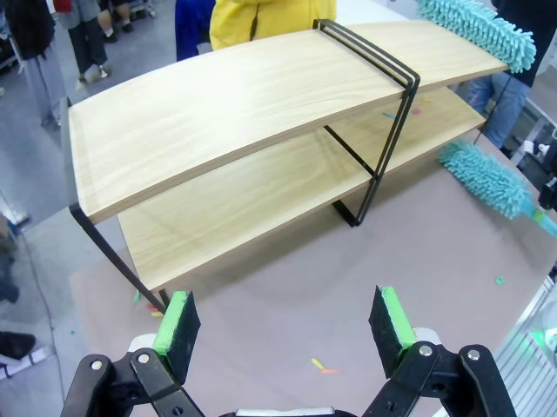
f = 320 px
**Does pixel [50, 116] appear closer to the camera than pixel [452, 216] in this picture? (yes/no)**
No

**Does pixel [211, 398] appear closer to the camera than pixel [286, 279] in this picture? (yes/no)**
Yes

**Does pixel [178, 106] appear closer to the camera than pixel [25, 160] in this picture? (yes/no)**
Yes

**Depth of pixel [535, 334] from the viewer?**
51 cm

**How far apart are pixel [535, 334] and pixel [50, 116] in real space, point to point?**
284 cm

